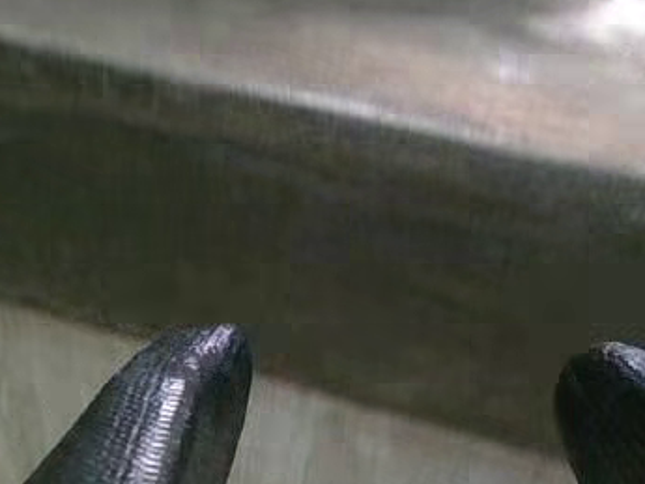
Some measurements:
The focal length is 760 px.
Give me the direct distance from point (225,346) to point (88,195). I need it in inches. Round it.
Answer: Roughly 4 in.
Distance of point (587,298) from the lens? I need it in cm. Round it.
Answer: Roughly 16 cm.
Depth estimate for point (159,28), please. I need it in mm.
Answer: Roughly 190 mm.
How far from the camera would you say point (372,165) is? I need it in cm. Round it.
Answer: Roughly 16 cm.
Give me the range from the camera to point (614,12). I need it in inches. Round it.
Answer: Roughly 10 in.
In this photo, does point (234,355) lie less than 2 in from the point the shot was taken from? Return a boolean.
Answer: False
